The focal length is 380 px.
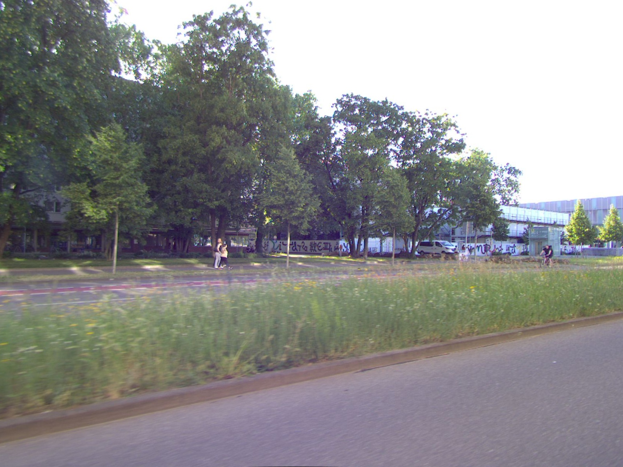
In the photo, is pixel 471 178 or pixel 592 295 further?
pixel 471 178

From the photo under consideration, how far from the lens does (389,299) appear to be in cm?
573

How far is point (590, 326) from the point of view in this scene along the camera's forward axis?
6.85 meters

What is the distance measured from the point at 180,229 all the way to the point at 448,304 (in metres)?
42.7

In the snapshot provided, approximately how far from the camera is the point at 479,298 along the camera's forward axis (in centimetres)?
627

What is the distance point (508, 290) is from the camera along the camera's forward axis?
720 centimetres

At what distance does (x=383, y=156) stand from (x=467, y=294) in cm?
2717

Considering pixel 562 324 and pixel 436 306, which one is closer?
pixel 436 306

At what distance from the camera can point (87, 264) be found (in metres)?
21.4

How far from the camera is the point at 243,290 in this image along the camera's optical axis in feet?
20.3

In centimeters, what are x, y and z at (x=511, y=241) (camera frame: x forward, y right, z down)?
(6949, 3549, 139)

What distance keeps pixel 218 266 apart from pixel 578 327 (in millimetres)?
19402

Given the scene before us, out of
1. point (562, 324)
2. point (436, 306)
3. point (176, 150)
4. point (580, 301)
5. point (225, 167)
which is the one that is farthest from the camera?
point (225, 167)

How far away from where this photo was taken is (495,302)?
6.31m

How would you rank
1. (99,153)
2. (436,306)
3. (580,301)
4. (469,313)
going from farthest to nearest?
(99,153) → (580,301) → (469,313) → (436,306)

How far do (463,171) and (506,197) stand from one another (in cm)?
5178

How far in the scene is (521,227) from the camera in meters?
74.2

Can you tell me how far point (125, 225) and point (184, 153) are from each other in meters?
6.13

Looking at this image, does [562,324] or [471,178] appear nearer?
[562,324]

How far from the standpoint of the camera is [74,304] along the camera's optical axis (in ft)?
27.2

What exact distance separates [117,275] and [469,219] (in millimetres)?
25079

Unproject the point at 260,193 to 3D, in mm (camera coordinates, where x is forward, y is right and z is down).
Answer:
(25334, -3384, -2571)

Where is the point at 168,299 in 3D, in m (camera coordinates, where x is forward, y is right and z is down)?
(5.37, -2.04, 0.89)
